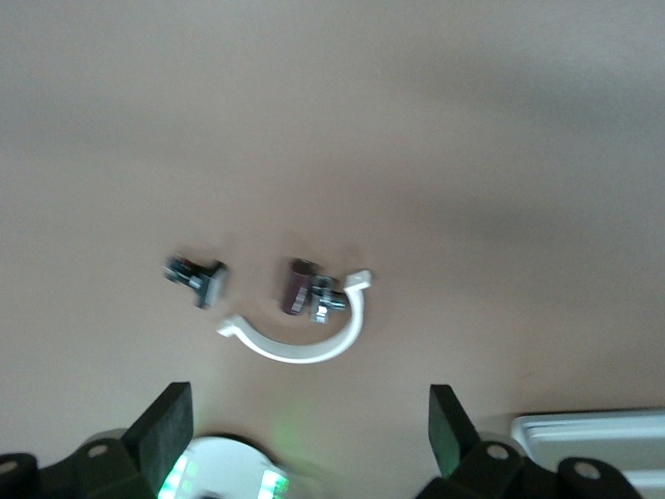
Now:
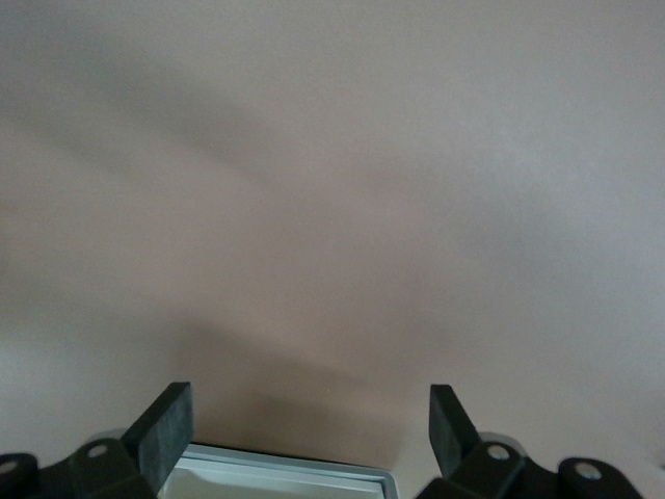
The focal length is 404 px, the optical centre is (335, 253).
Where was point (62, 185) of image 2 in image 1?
[440, 243]
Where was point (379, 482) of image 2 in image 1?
out of view
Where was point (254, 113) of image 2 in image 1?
[601, 142]
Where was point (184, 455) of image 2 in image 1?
[535, 423]
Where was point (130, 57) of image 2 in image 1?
[496, 134]
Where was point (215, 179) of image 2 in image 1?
[565, 203]
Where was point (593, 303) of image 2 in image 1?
out of view
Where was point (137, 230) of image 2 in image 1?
[497, 260]
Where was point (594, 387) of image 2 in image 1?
out of view
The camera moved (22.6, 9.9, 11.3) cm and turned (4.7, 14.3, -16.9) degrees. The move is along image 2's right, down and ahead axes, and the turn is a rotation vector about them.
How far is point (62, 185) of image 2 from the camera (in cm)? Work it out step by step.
Same point in image 1: (440, 243)
Lens distortion: small
Without the rotation = (440, 243) rotated by (-4.7, -14.3, 16.9) degrees = (332, 291)
Shift in x = 332 - 62 = 270 px
Pixels from centre = 332 - 335 = -3 px
Depth = (focal length * move right - pixels from centre * move ahead) / shift = (404 * 22.6 - (-3) * 11.3) / 270 = (9130.4 - (-33.9)) / 270 = 9164.3 / 270 = 33.9 cm
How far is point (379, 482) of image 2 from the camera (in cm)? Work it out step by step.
Same point in image 1: out of view, so can't triangulate
Depth ~ 49.6 cm
